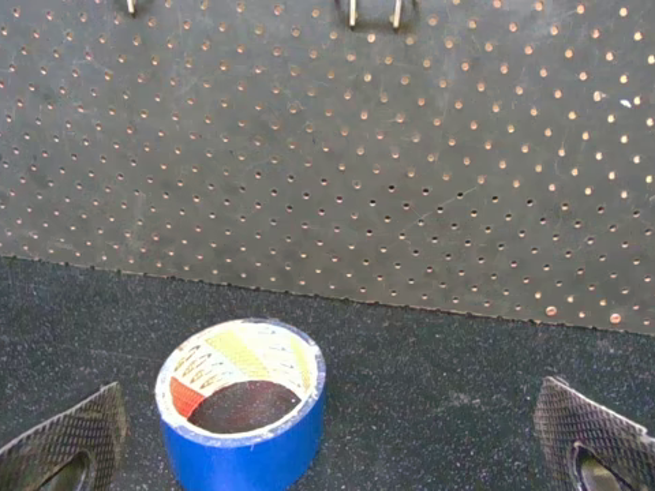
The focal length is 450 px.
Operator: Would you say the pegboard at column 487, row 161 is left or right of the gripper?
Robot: right
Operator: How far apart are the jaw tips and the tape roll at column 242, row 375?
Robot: 8.5 inches
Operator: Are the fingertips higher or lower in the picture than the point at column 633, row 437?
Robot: higher
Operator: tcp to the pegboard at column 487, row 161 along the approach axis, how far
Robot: 9.4 inches
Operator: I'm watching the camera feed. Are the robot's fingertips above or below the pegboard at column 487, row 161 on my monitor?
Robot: below
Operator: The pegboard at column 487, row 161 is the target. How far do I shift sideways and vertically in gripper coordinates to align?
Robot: 4.2 inches to the right; 0.8 inches down
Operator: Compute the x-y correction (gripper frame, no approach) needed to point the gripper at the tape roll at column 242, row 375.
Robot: 2.5 inches to the left; 5.6 inches down
